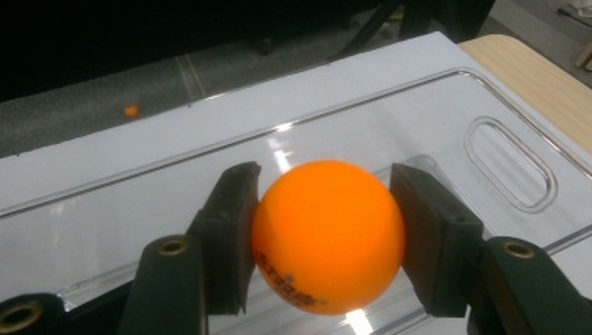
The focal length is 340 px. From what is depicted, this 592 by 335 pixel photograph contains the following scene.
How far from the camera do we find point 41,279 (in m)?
0.169

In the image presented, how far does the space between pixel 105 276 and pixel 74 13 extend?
0.949m

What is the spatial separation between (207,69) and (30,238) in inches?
48.00

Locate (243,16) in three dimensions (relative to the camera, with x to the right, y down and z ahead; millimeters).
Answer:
(-171, -494, 1104)

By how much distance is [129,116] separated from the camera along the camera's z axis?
1.137 metres

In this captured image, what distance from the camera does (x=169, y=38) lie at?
1.051 m

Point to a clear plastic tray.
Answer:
(448,110)

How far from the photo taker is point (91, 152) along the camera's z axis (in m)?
0.245

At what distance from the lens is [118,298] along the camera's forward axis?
6.2 cm

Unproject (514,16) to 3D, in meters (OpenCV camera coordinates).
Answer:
(1.025, -0.709, 1.591)

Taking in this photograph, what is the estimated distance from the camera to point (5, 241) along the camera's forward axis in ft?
0.469

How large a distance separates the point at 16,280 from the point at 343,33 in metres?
1.462

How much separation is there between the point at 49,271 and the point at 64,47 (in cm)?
100.2

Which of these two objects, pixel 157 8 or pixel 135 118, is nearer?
pixel 157 8

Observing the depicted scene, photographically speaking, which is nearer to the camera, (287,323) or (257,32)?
(287,323)

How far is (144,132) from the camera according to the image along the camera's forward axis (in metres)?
0.257

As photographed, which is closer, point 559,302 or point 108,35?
point 559,302

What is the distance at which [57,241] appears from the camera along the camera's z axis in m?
0.157
